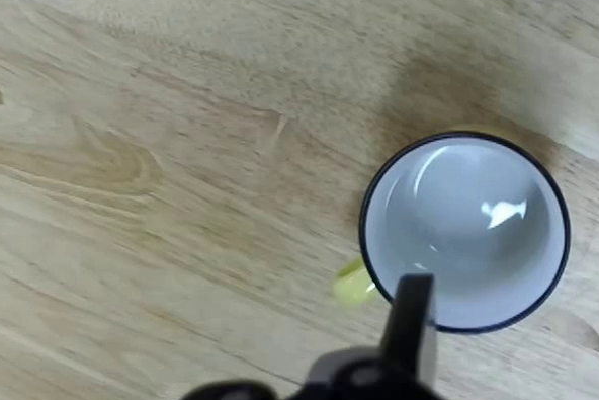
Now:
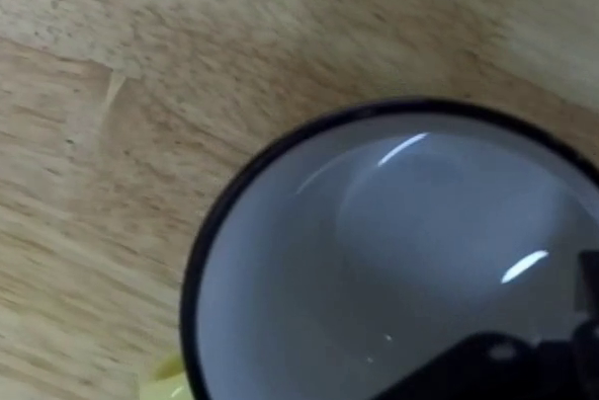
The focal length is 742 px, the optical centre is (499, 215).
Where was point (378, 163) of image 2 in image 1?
[426, 166]
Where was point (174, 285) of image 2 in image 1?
[312, 232]
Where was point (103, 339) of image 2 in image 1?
[271, 263]
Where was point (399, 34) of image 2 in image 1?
[436, 94]
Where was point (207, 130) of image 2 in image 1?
[331, 146]
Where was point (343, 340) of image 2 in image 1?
[409, 259]
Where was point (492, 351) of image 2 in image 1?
on the gripper
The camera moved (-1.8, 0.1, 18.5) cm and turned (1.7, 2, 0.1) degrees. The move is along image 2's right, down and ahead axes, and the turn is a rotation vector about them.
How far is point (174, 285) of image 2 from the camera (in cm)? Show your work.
Same point in image 1: (312, 232)
Lens distortion: small
With the camera's turn undone = (312, 232) rotated by (-1.7, -2, -0.1) degrees = (284, 255)
Shift in x = 284 - 174 = 110 px
Pixels from centre = 284 - 499 = -215 px
Depth = (focal length * move right - pixels from centre * move ahead) / shift = (742 * (-1.8) - (-215) * 18.5) / 110 = (-1335.6 - (-3977.5)) / 110 = 2641.9 / 110 = 24.0 cm
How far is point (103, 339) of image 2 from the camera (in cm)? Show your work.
Same point in image 1: (271, 263)
Lens distortion: small
With the camera's turn undone = (271, 263) rotated by (-1.7, -2, -0.1) degrees = (242, 286)
Shift in x = 242 - 103 = 139 px
Pixels from centre = 242 - 499 = -257 px
Depth = (focal length * move right - pixels from centre * move ahead) / shift = (742 * (-1.8) - (-257) * 18.5) / 139 = (-1335.6 - (-4754.5)) / 139 = 3418.9 / 139 = 24.6 cm
